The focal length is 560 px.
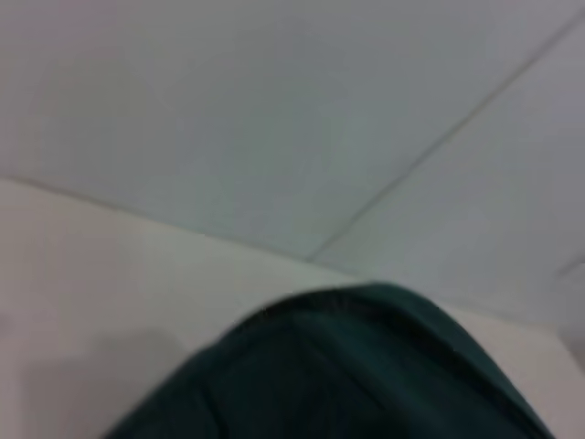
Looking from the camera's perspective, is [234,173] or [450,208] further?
[450,208]

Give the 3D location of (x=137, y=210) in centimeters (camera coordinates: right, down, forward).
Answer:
(-12.4, -0.9, 46.7)

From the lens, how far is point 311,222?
521 millimetres

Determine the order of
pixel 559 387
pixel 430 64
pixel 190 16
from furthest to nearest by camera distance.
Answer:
pixel 559 387 → pixel 430 64 → pixel 190 16

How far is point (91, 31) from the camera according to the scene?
1.154ft

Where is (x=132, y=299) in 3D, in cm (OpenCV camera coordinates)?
(-11.2, 5.7, 40.7)

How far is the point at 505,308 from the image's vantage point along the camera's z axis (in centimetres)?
78.3

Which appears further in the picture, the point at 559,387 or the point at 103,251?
the point at 559,387

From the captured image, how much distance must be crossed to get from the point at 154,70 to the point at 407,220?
295mm

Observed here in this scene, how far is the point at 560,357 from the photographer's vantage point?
936 millimetres

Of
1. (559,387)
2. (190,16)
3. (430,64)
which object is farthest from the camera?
(559,387)

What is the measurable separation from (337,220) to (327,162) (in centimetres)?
8.1

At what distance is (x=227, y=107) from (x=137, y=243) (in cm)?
13.2

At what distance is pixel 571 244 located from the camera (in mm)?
685

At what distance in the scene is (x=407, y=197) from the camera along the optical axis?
52.9 cm

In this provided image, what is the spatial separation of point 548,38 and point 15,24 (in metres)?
0.37

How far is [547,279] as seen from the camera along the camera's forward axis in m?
0.74

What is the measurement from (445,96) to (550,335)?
625mm

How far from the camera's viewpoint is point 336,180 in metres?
0.49

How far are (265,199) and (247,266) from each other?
7.6cm

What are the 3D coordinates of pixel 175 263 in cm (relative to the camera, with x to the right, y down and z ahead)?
(-9.2, 3.5, 46.2)

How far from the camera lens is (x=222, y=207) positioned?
48.3cm

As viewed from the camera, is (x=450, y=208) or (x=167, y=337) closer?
(x=167, y=337)
